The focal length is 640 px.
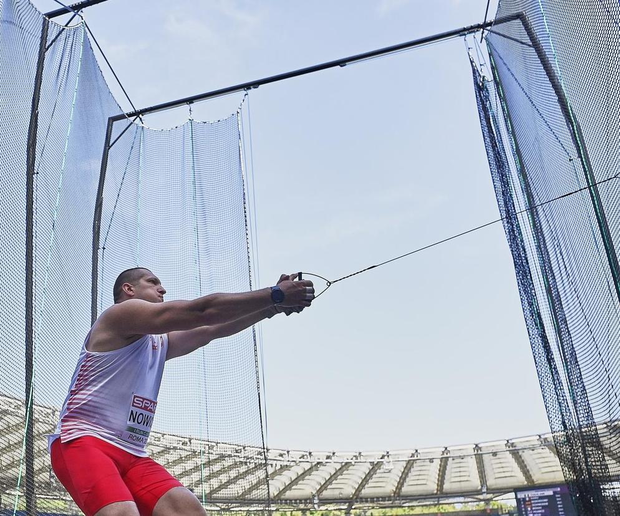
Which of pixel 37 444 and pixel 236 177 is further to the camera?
pixel 236 177

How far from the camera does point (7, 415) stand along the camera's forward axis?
4164 millimetres

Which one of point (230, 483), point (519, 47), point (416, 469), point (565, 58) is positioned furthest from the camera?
point (416, 469)

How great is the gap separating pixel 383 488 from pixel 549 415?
56.5 feet

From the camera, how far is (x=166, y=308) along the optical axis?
2.18m

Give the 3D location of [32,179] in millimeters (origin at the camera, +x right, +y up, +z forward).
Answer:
(-1840, 520, 4227)

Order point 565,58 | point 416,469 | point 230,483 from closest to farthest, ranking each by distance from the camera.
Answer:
point 565,58 → point 230,483 → point 416,469

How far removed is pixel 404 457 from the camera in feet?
62.4

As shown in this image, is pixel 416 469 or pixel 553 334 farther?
pixel 416 469

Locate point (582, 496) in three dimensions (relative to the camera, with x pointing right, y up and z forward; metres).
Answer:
(1.71, -1.51, 4.01)

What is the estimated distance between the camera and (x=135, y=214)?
231 inches

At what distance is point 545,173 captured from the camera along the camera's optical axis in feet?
14.0

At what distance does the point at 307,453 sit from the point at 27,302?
52.1 feet

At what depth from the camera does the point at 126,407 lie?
229 centimetres

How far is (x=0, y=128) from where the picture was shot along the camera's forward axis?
387cm

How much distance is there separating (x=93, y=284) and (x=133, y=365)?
9.71ft

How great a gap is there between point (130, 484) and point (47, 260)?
2488 millimetres

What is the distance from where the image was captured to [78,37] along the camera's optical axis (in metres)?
5.02

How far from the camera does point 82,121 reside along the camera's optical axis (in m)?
5.18

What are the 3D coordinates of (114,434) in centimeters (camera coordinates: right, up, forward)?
(-68, -62, 223)

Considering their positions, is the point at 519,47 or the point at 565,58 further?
the point at 519,47

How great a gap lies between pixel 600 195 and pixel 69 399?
8.94ft

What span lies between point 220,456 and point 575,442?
3.23 metres
